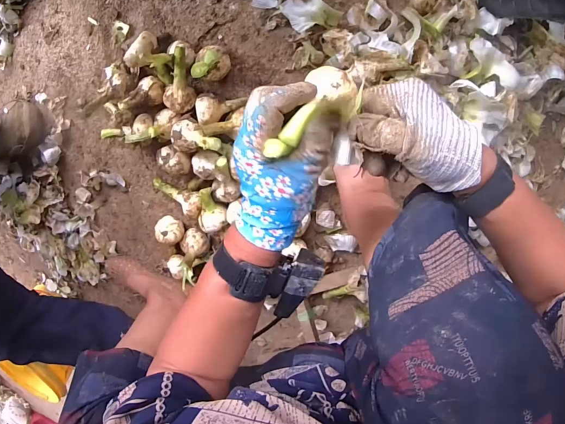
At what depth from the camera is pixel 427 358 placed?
6.84 inches

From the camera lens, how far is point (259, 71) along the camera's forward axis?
44.5 centimetres

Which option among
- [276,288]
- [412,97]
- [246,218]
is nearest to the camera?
[412,97]

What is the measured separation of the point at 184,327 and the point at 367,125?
239 mm

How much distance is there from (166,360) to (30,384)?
846 mm

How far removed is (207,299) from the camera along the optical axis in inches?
11.44

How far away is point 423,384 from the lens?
0.546 feet

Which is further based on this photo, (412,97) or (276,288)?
(276,288)

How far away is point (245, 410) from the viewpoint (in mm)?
212

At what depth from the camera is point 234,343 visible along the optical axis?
11.78 inches

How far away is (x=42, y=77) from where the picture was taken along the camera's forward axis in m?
0.458

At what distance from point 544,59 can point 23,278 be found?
4.390ft

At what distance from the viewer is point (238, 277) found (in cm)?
28.4

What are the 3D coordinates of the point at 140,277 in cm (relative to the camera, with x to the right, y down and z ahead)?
(-28.0, 13.4, 61.1)

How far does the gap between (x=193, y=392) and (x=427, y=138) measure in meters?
0.282

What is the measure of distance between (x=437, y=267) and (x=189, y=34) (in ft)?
1.424

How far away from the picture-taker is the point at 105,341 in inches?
26.55

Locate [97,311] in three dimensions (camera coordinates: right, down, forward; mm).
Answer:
(-452, 257, 706)

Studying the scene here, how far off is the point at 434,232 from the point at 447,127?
80 mm

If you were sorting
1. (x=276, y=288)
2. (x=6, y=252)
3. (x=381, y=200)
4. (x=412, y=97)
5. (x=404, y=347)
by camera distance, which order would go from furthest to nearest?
(x=6, y=252)
(x=381, y=200)
(x=276, y=288)
(x=412, y=97)
(x=404, y=347)

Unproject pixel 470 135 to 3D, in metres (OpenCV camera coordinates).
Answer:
(0.144, -0.056, 0.220)

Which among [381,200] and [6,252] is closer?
[381,200]

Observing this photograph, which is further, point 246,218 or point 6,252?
point 6,252
